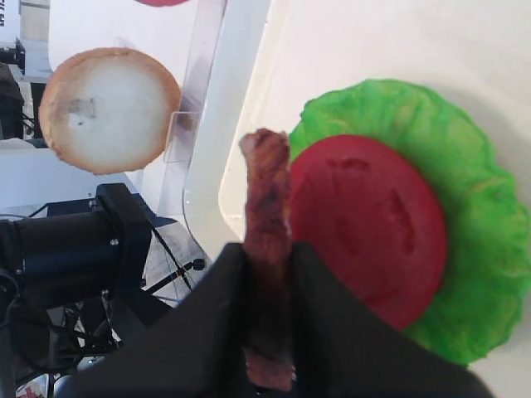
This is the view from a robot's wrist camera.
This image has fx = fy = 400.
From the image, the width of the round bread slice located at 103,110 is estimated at 86 millimetres.
